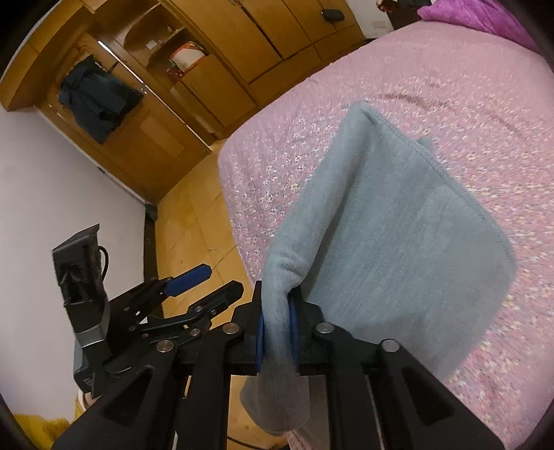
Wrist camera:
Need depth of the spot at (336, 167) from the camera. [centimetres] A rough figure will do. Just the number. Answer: 15
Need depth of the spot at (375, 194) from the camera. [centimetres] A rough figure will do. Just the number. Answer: 15
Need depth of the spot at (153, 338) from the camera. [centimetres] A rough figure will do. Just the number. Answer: 12
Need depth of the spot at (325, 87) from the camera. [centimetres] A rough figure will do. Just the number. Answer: 34
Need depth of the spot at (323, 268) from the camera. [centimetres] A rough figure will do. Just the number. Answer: 15
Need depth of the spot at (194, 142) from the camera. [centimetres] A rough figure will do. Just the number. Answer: 171
